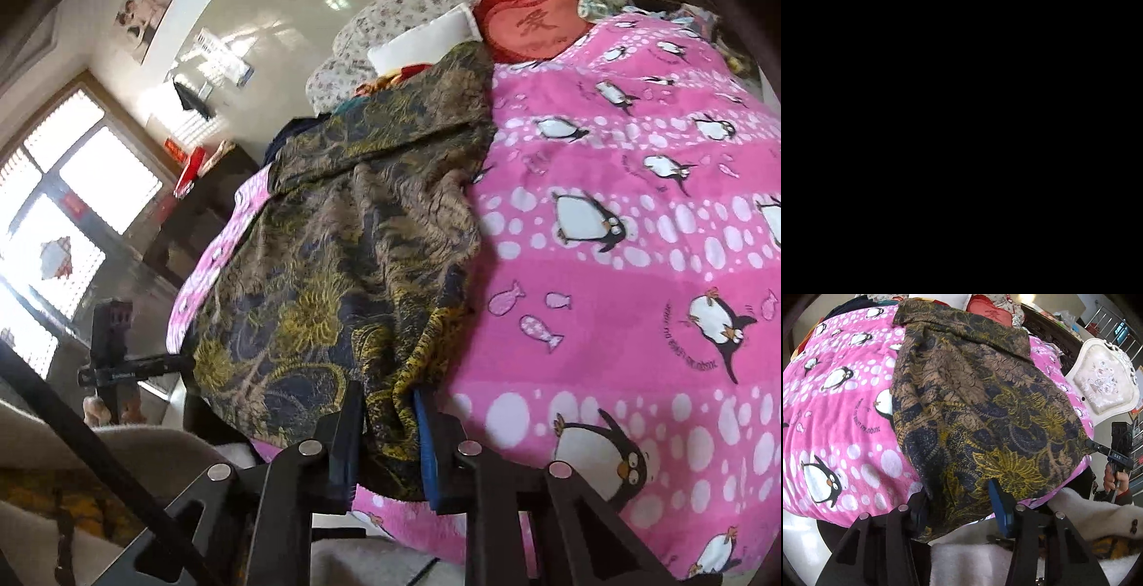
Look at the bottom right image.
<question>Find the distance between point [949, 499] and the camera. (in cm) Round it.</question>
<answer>Point [949, 499] sits about 11 centimetres away.</answer>
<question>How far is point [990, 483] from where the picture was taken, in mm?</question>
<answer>Somewhere near 108 millimetres.</answer>
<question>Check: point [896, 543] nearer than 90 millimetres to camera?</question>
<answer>Yes</answer>
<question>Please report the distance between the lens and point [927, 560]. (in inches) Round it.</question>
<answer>The camera is 6 inches from point [927, 560].</answer>
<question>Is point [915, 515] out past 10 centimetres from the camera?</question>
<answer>No</answer>
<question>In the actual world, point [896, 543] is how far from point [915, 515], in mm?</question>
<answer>That's roughly 25 millimetres.</answer>
